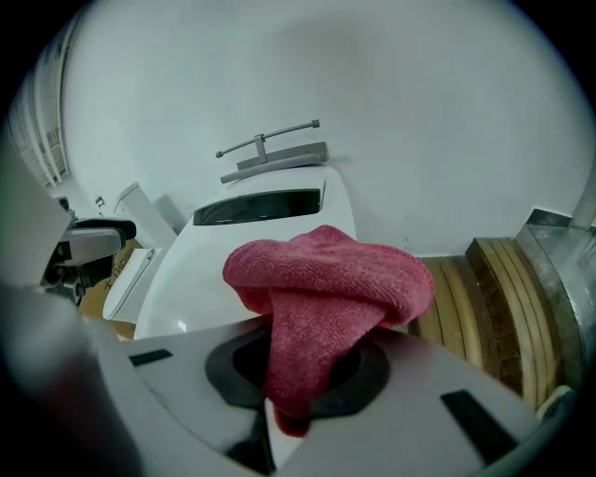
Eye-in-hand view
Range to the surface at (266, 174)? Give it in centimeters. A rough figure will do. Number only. 30
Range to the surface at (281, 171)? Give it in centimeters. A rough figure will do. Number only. 29
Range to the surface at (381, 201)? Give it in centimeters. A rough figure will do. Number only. 40
